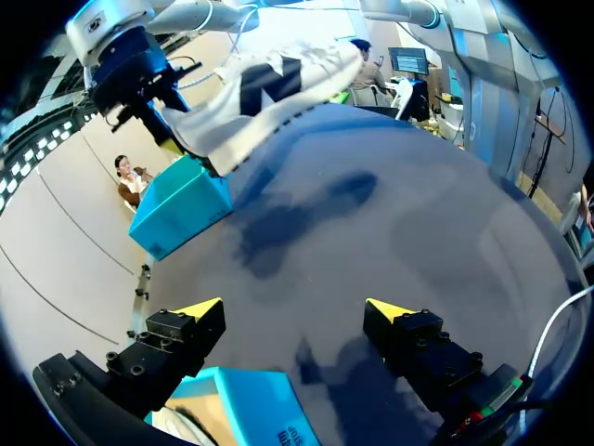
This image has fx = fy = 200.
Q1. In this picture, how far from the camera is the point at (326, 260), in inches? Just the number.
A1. 12.8

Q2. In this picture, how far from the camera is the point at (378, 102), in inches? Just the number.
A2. 62.9

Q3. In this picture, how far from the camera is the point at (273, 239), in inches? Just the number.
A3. 15.7

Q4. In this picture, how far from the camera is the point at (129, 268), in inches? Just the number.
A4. 61.7

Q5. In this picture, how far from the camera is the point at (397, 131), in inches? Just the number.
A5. 20.2

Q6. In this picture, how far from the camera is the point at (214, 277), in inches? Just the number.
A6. 15.1

